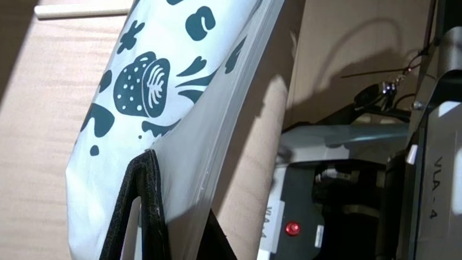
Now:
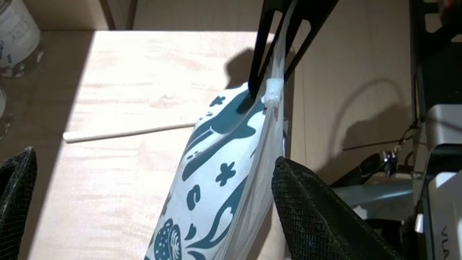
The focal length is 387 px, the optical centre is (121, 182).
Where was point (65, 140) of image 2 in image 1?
[37, 16]
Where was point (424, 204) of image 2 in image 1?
[420, 135]
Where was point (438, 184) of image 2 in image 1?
[440, 113]
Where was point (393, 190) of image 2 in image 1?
[379, 132]
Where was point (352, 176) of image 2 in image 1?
[339, 115]
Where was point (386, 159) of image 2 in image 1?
[384, 91]
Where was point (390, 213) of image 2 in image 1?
[373, 155]
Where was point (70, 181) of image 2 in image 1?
[39, 63]
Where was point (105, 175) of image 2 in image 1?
[81, 59]
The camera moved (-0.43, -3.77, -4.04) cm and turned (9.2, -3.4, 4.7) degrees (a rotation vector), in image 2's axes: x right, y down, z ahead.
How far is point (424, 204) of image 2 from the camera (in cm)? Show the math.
Match in image 1: (420, 135)
Lens distortion: too large to triangulate
Estimated depth ≈ 42.8 cm
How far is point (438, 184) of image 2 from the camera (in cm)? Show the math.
Match in image 1: (440, 113)
Lens distortion: too large to triangulate
Estimated depth ≈ 41.1 cm
